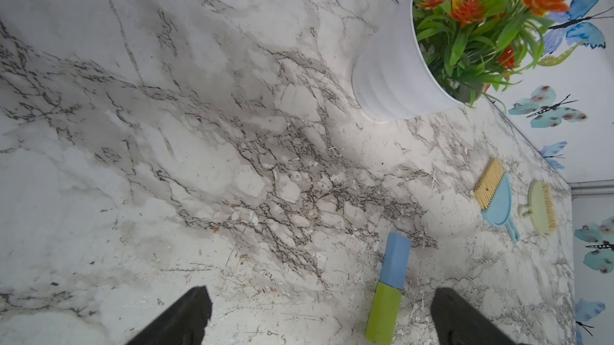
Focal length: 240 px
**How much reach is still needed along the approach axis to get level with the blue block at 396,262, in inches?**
5.9 inches

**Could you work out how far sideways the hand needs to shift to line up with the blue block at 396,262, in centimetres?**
right by 9.7 centimetres

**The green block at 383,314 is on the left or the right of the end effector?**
right

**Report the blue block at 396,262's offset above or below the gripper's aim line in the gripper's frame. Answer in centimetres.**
down by 15.0 centimetres

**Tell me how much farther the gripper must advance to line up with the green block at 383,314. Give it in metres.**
0.109 metres

